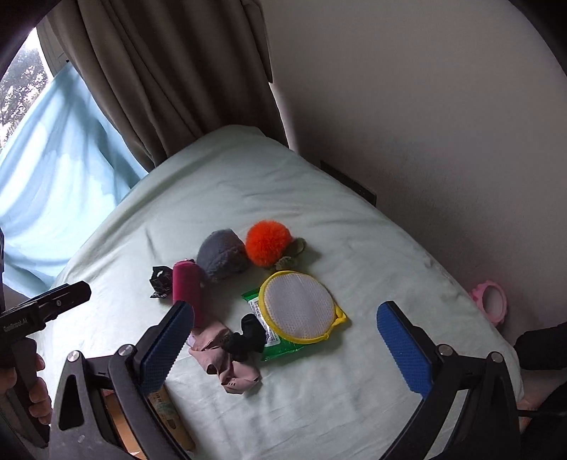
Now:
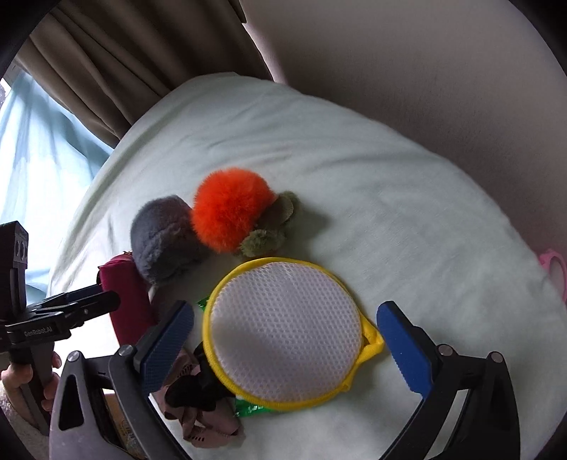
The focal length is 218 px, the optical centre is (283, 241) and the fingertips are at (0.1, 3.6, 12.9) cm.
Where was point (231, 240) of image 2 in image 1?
[270, 260]
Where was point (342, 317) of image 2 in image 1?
[325, 304]
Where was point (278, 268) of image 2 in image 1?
[294, 276]
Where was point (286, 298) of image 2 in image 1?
[298, 291]
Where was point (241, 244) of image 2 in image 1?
[277, 262]
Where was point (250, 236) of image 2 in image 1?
[282, 258]
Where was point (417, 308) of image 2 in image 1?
[365, 303]
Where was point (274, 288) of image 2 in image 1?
[294, 283]
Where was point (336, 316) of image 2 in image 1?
[322, 303]
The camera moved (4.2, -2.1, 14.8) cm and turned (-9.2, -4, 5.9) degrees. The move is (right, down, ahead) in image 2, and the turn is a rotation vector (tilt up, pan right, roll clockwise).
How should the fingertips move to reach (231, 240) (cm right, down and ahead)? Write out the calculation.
Same point in image 1: (270, 260)
Lens distortion: small
With the camera's turn undone = (270, 260) rotated by (9.2, 4, -5.9) degrees = (285, 225)
Shift in x = 285 − 231 = 54 px
Pixels from centre = 285 − 283 = 2 px
Depth = (focal length × move right − pixels from centre × move ahead) ÷ shift = (218 × 4.2 − 2 × 14.8) ÷ 54 = (915.6 − 29.6) ÷ 54 = 886 ÷ 54 = 16.4 cm
Right of the camera = (x − centre x) × depth ÷ focal length = (231 − 283) × 16.4 ÷ 218 = -3.9 cm
Down from the camera = (y − centre y) × depth ÷ focal length = (240 − 241) × 16.4 ÷ 218 = -0.1 cm
From the fingertips = (right, down, depth) − fingertips = (-3.9, -0.1, 16.4) − (0.1, 3.6, 12.9) = (-4.0, -3.7, 3.5) cm
Would the fingertips close on that exact spot? no
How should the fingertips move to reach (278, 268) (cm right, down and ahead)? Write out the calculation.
Same point in image 1: (294, 276)
Lens distortion: small
With the camera's turn undone = (294, 276) rotated by (9.2, 4, -5.9) degrees = (311, 239)
Shift in x = 311 − 278 = 33 px
Pixels from centre = 311 − 283 = 28 px
Depth = (focal length × move right − pixels from centre × move ahead) ÷ shift = (218 × 4.2 − 28 × 14.8) ÷ 33 = (915.6 − 414.4) ÷ 33 = 501.2 ÷ 33 = 15.2 cm
Right of the camera = (x − centre x) × depth ÷ focal length = (278 − 283) × 15.2 ÷ 218 = -0.3 cm
Down from the camera = (y − centre y) × depth ÷ focal length = (268 − 241) × 15.2 ÷ 218 = 1.9 cm
From the fingertips = (right, down, depth) − fingertips = (-0.3, 1.9, 15.2) − (0.1, 3.6, 12.9) = (-0.4, -1.7, 2.3) cm
Would the fingertips close on that exact spot? no
